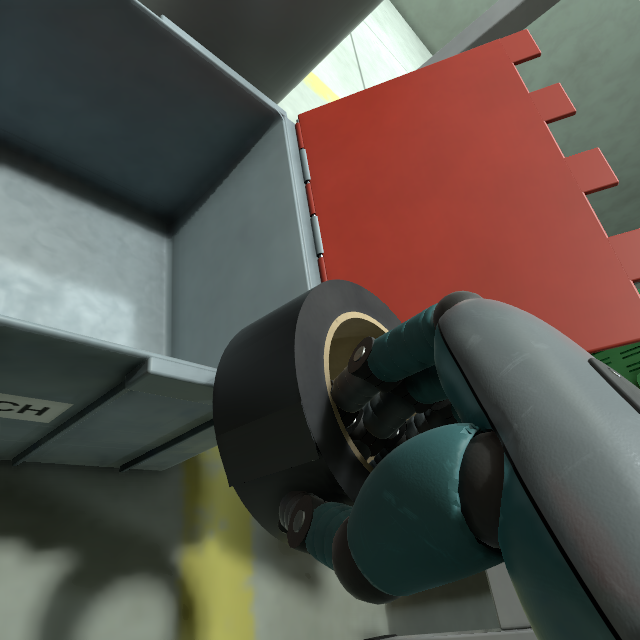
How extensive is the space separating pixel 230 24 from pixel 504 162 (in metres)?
0.33

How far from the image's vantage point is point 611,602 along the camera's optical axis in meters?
0.06

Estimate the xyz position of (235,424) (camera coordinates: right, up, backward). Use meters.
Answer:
(-0.033, -0.041, -0.190)

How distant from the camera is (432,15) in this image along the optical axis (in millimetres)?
2541

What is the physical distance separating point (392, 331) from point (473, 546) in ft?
0.27

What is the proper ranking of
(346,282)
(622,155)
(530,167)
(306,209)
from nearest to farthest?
(346,282) → (530,167) → (306,209) → (622,155)

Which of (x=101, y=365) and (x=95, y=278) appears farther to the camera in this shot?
(x=95, y=278)

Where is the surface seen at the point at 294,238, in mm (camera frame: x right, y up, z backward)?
(-21, 68, -404)

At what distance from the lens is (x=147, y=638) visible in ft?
1.21

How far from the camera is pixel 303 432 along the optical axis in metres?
0.17

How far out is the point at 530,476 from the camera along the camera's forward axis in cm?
8.1

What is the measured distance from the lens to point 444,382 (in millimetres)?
119

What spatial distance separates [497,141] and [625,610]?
0.40 meters

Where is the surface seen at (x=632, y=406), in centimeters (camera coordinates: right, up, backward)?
(5.7, -1.6, -8.9)

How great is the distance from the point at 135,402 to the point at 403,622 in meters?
0.48

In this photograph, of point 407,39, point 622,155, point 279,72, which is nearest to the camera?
point 279,72

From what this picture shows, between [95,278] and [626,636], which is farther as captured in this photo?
[95,278]

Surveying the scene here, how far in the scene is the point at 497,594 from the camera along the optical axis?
1.477 ft

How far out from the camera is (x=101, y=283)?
47.1 centimetres

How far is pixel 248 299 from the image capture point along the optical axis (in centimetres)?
42.5

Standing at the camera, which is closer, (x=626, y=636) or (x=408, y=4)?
(x=626, y=636)

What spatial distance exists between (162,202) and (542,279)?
16.25 inches

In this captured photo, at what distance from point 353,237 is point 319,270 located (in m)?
0.04
